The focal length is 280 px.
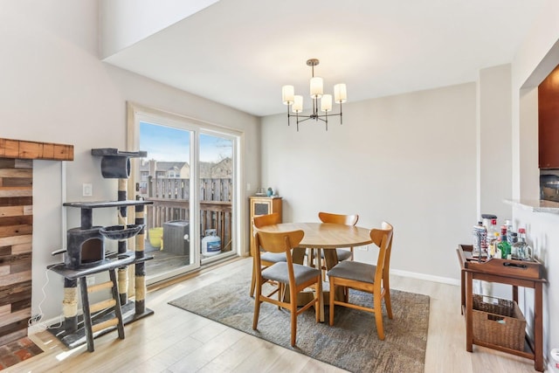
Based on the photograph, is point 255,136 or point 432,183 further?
point 255,136

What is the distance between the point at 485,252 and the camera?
229 centimetres

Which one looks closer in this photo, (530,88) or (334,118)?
(530,88)

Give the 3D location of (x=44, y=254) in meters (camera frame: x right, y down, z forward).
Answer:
(-2.06, 0.60, 2.41)

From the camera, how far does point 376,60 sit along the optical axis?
2.76 meters

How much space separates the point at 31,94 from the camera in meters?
2.33

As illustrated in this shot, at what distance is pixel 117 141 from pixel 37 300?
160 centimetres

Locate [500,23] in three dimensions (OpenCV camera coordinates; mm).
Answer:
(1687, -1244, 2100)

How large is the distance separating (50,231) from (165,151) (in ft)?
4.98

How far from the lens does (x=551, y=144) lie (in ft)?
8.54

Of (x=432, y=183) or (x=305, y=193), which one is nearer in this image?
(x=432, y=183)

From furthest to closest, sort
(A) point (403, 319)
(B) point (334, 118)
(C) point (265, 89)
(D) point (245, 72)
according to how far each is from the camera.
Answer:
(B) point (334, 118)
(C) point (265, 89)
(D) point (245, 72)
(A) point (403, 319)

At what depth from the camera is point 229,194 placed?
4664 mm

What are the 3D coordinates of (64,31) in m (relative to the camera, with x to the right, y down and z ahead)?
(-1.97, -1.41, 2.52)

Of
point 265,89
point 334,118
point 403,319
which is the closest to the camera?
point 403,319

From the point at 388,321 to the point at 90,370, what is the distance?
2.37 meters

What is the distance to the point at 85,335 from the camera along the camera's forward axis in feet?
7.41

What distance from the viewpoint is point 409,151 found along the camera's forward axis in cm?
372

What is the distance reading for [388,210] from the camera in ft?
12.7

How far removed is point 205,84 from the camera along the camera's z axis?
3.42 m

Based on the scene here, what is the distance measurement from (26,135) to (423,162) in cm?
422

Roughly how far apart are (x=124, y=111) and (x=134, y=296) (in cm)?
204

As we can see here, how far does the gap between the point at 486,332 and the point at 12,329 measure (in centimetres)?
370
